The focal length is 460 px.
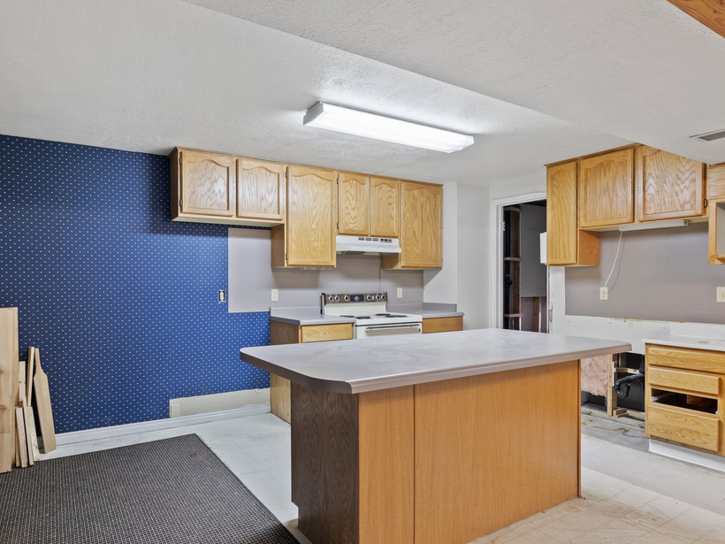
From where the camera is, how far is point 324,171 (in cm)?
442

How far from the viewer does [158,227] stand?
3.88 meters

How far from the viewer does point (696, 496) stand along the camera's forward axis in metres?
2.67

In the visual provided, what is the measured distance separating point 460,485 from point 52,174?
3559 millimetres

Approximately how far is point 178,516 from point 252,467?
2.30ft

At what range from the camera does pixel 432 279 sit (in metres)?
5.39

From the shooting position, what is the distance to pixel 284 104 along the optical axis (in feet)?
9.20

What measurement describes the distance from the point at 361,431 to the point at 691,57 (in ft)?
6.11

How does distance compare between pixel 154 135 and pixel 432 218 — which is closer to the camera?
pixel 154 135

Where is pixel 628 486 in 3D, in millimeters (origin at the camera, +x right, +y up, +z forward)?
(1563, -1265, 2784)

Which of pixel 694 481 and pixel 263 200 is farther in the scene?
pixel 263 200

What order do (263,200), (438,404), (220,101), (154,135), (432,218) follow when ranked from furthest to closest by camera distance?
(432,218), (263,200), (154,135), (220,101), (438,404)

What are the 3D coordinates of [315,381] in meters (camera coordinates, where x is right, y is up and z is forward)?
(-0.17, -0.39, 1.63)

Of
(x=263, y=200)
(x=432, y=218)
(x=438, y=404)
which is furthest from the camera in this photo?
(x=432, y=218)

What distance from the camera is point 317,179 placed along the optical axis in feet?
14.4

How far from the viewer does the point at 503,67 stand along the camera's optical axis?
1.87 meters

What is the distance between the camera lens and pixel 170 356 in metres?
3.91

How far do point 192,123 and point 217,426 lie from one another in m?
2.47

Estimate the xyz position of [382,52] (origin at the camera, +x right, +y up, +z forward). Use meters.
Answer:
(0.07, 0.83, 1.76)

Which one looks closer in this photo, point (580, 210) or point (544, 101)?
point (544, 101)

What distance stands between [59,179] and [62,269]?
0.70 metres

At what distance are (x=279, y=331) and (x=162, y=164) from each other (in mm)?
1791

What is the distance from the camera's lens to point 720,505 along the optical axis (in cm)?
257
